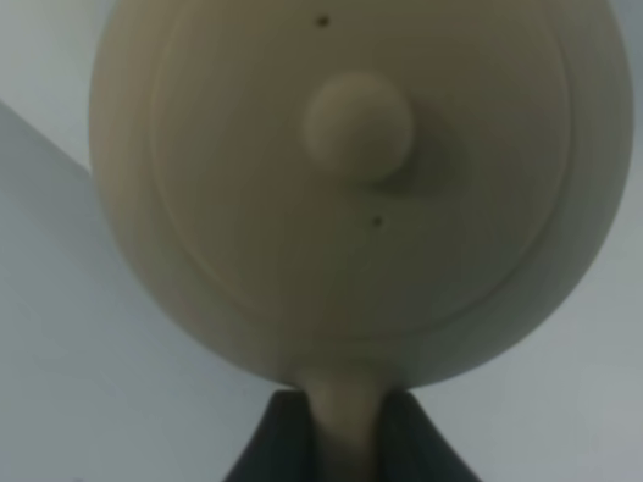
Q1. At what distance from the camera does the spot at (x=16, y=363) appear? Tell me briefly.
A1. About 32.4 cm.

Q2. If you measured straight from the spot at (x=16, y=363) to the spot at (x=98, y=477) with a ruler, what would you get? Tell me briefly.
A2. approx 6.6 cm

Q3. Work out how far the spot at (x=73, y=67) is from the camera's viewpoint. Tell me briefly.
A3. About 27.0 cm from the camera.

